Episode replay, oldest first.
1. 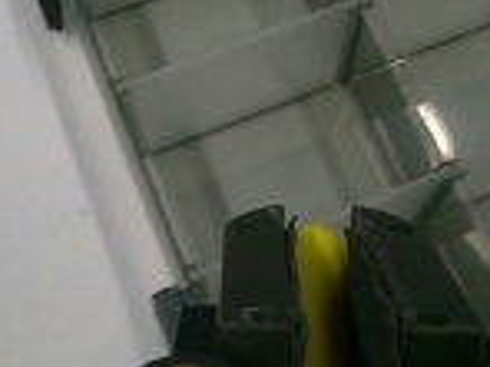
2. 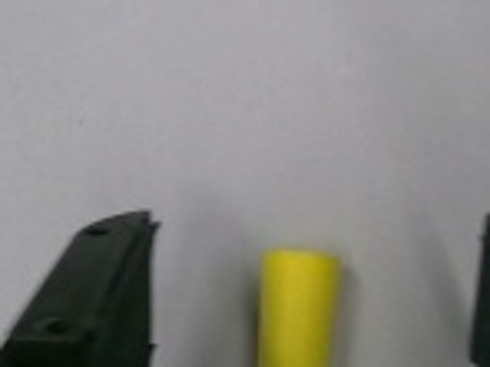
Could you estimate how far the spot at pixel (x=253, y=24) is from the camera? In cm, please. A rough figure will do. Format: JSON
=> {"estimate_cm": 13}
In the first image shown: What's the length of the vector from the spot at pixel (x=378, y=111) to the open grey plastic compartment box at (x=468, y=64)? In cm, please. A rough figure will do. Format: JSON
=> {"estimate_cm": 4}
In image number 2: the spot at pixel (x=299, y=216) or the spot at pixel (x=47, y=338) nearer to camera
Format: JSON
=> {"estimate": "spot at pixel (x=47, y=338)"}
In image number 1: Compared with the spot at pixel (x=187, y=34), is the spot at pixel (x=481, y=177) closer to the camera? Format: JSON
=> {"estimate": true}
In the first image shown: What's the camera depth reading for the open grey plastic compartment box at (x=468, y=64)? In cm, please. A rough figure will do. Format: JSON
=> {"estimate_cm": 22}
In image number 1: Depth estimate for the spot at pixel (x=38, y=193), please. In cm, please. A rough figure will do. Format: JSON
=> {"estimate_cm": 21}
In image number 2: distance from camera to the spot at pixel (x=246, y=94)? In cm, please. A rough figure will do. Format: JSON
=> {"estimate_cm": 13}
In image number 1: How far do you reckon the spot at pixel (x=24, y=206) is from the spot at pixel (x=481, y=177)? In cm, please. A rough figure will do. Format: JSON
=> {"estimate_cm": 12}
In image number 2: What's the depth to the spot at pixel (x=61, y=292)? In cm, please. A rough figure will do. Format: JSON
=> {"estimate_cm": 7}
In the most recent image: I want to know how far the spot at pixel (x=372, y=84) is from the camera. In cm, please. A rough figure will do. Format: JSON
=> {"estimate_cm": 13}
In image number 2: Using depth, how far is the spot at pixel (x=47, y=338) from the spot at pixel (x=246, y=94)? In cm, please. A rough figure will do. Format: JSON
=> {"estimate_cm": 7}
